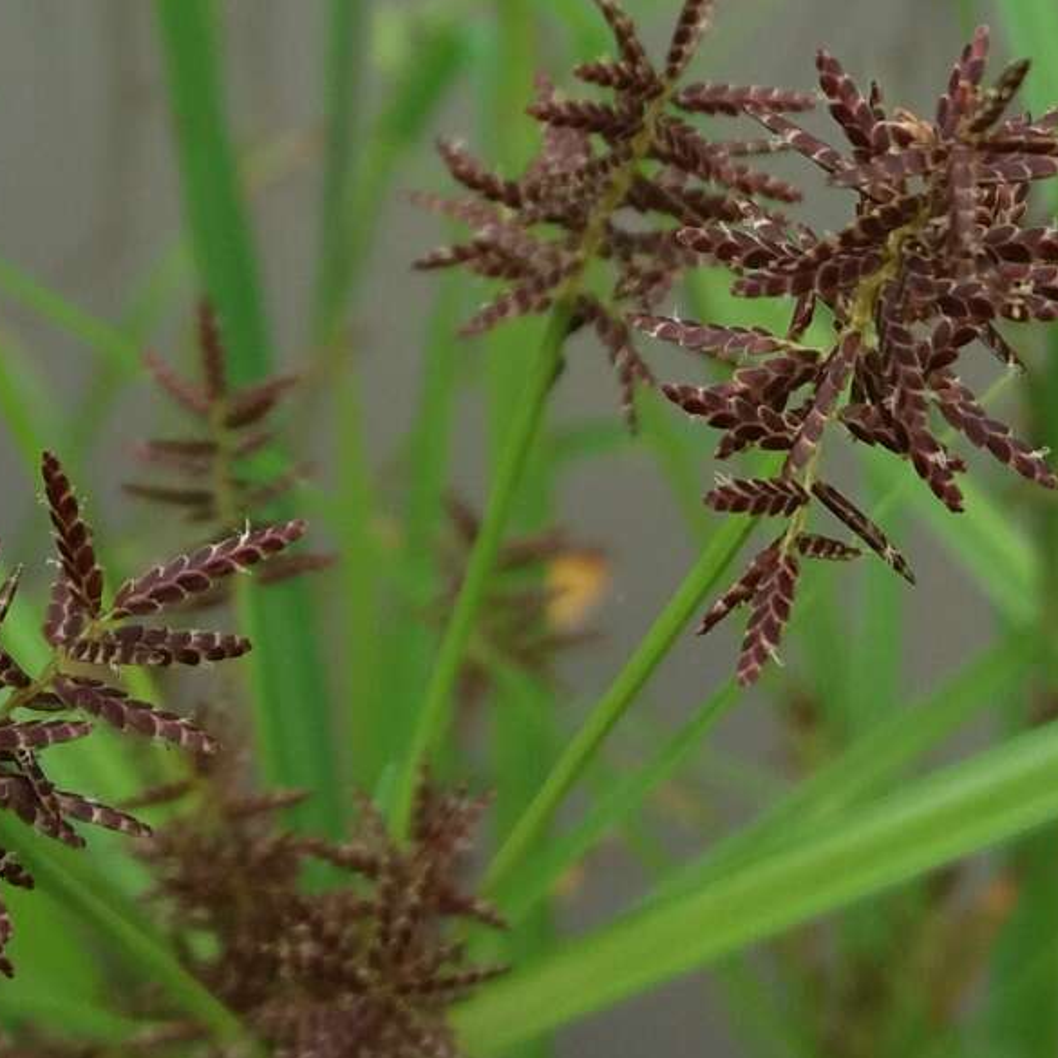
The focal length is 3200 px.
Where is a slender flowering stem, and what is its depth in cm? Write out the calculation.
Pixel: (478, 566)
Endpoints: (393, 807), (568, 311)
Apparent size = sqrt((568 - 393)^2 + (807 - 311)^2) = 526 px
Physical size: about 3.6 cm
Distance = focal length * physical size / apparent size = 3200 * 3.6 / 526 = 21.9 cm
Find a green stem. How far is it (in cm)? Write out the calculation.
Pixel: (615, 700)
Endpoints: (491, 896), (735, 521)
Apparent size = sqrt((735 - 491)^2 + (896 - 521)^2) = 447 px
Physical size: about 2.8 cm
Distance = focal length * physical size / apparent size = 3200 * 2.8 / 447 = 20.0 cm
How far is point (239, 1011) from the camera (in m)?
0.23
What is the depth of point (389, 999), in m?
0.23
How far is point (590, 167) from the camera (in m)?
0.20
